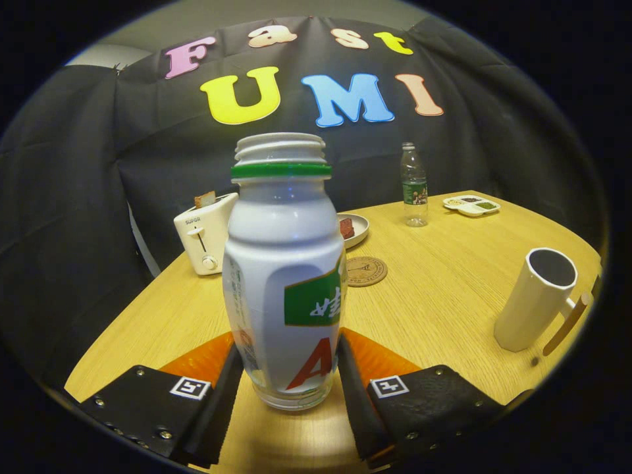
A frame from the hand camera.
From the camera, the point at <390, 213> is more distant than the table at <432, 296> by 39 centimeters.
The uncapped bottle at <282, 277> sits 8 centimeters from the camera.
The point at <205, 113> has a depth from the camera of 60 centimeters.
Looking through the camera, the point at <176, 289> is about 35 centimeters away.
